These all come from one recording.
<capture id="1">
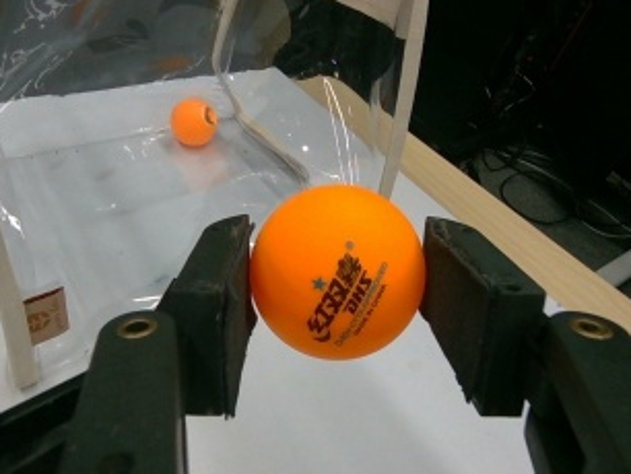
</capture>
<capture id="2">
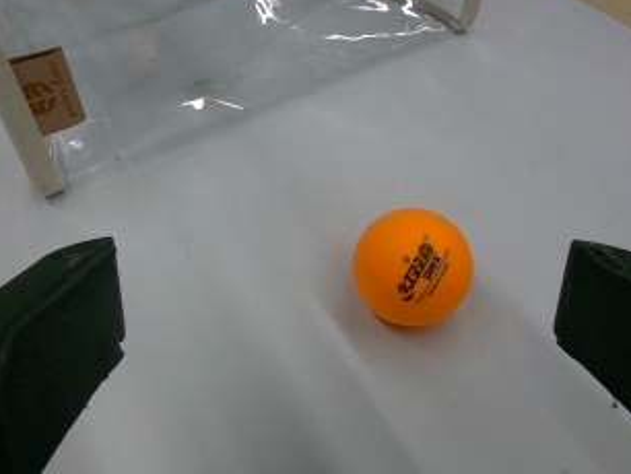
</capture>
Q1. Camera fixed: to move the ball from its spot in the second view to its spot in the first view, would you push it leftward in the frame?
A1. Yes

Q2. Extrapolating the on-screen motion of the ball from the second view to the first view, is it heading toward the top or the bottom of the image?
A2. The top

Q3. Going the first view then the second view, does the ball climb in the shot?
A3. No

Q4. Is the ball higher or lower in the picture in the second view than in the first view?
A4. Lower

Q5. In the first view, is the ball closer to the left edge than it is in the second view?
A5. Yes

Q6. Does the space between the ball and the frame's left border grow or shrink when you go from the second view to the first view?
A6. Shrink

